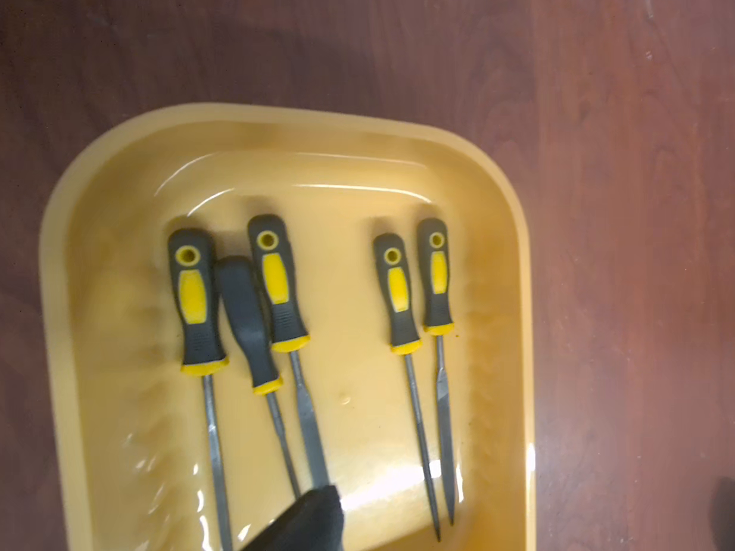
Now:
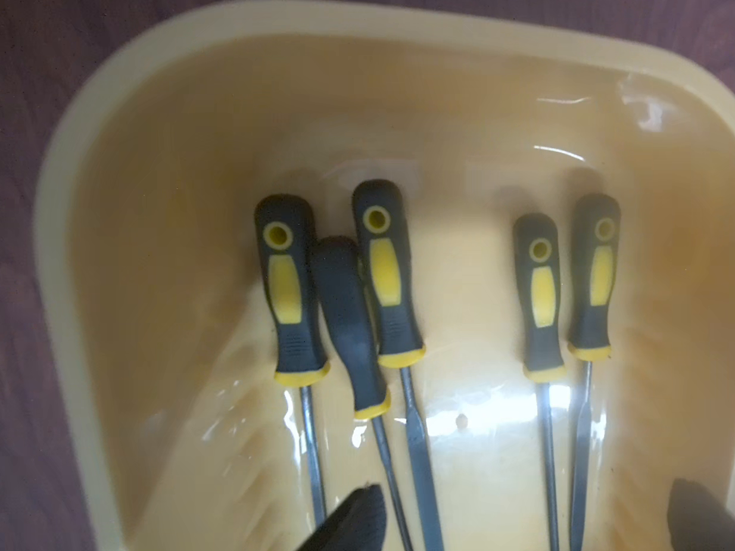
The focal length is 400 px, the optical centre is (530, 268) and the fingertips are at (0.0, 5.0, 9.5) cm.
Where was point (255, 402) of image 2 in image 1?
[161, 394]
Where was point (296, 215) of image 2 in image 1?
[203, 240]
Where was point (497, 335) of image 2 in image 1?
[366, 323]
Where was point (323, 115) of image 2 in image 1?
[222, 169]
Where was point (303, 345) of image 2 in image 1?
[207, 340]
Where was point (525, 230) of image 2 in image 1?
[380, 243]
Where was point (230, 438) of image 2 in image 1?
[134, 427]
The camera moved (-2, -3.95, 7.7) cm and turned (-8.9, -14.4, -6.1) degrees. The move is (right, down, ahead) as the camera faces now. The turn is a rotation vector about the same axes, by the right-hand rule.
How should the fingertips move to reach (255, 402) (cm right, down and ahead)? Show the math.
Same point in image 1: (161, 394)
Lens distortion: small
Without the rotation = (161, 394) rotated by (8.9, 14.4, 6.1) degrees = (315, 286)
Parallax in y = 286 - 402 = -116 px
Pixels from centre = 286 - 268 = 18 px
Depth = (focal length * move down - pixels from centre * move ahead) / parallax = (400 * (-3.95) - 18 * 7.7) / (-116) = (-1580 - 138.6) / (-116) = -1718.6 / (-116) = 14.8 cm
Right of the camera ≈ -10.2 cm
Down from the camera ≈ 4.6 cm
From the fingertips = (right, down, depth) - fingertips = (-10.2, 4.6, 14.8) - (0.0, 5.0, 9.5) = (-10.2, -0.4, 5.3) cm
Would closing now pinch that exact spot? no
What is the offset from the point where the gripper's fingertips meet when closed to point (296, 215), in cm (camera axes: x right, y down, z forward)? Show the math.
Same point in image 1: (203, 240)
Lens distortion: small
Without the rotation = (203, 240) rotated by (8.9, 14.4, 6.1) degrees = (346, 159)
Parallax in y = 159 - 215 = -56 px
Pixels from centre = 159 - 268 = -109 px
Depth = (focal length * move down - pixels from centre * move ahead) / parallax = (400 * (-3.95) - (-109) * 7.7) / (-56) = (-1580 - (-839.3)) / (-56) = -740.7 / (-56) = 13.2 cm
Right of the camera ≈ -7.7 cm
Down from the camera ≈ -1.6 cm
From the fingertips = (right, down, depth) - fingertips = (-7.7, -1.6, 13.2) - (0.0, 5.0, 9.5) = (-7.7, -6.6, 3.7) cm
Would closing now pinch that exact spot? no
